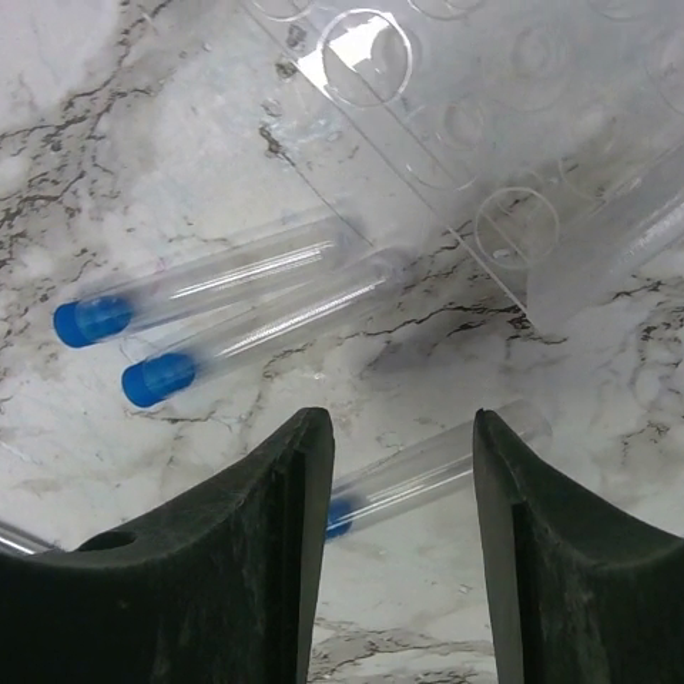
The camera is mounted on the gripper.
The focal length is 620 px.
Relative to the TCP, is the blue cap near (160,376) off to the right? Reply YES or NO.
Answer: NO
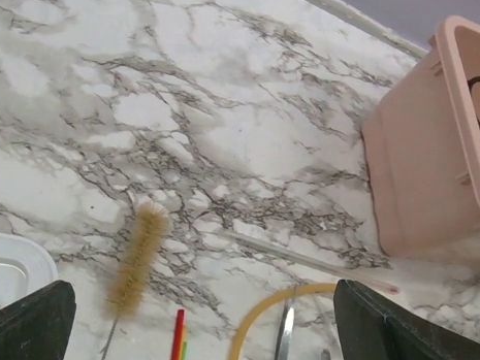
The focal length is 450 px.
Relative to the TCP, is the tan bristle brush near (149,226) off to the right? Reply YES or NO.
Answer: NO
